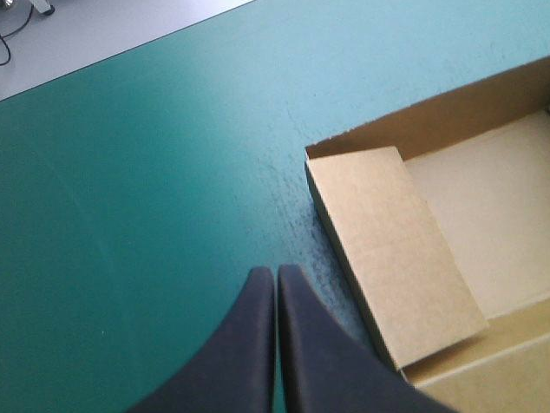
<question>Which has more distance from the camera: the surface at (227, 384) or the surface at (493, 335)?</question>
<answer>The surface at (493, 335)</answer>
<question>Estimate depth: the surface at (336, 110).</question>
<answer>Around 50.3 cm</answer>
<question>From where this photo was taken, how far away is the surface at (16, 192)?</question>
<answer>Around 52.7 cm</answer>
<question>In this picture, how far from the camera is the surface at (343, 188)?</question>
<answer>Around 35.8 cm</answer>
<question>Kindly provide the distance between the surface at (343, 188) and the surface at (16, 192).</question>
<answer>Around 40.9 cm</answer>
